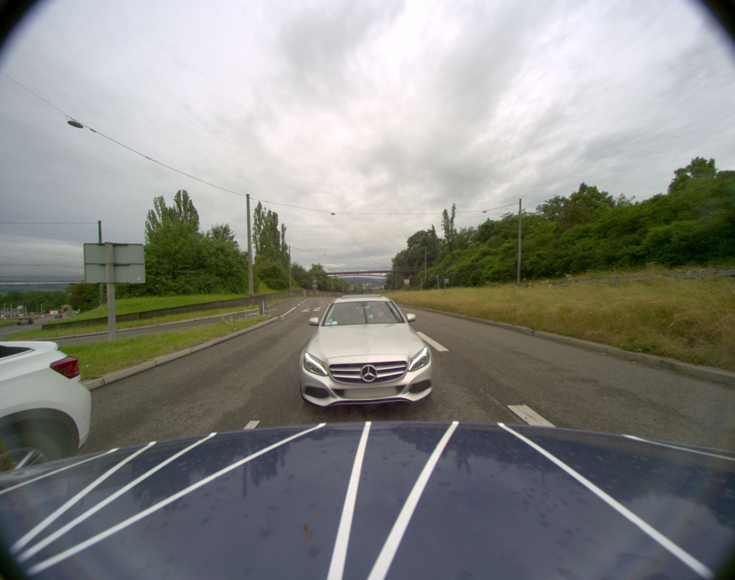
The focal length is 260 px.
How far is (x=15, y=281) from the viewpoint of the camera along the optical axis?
4947 cm

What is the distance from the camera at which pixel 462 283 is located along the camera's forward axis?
50.0m

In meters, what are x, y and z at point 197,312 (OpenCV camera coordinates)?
(-13.60, 1.58, 20.51)

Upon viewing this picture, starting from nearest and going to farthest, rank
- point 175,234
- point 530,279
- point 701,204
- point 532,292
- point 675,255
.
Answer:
1. point 532,292
2. point 675,255
3. point 701,204
4. point 175,234
5. point 530,279

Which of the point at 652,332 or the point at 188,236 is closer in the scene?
the point at 652,332

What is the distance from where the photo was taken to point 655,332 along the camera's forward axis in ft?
18.3

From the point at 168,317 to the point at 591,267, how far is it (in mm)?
36664

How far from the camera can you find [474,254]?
2284 inches

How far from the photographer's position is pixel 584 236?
28756mm

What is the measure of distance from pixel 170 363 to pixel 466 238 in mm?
82411

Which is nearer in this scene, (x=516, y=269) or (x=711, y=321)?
(x=711, y=321)

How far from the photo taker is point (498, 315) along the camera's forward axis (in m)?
10.5

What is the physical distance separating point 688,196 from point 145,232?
99.2 metres

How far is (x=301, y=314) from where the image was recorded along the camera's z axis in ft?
63.8

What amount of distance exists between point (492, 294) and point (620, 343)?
379 inches

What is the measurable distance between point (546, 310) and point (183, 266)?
32.1 metres

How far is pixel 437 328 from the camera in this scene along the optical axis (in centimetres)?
1059

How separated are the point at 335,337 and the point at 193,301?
2307 centimetres

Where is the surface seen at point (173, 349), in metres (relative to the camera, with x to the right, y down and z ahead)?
(-5.54, 1.62, 7.34)

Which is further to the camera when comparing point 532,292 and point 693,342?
point 532,292

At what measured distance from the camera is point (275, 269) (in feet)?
160

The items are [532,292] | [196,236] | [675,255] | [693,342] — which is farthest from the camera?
[196,236]

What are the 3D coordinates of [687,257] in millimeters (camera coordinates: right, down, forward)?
(22785, -2525, 18476)
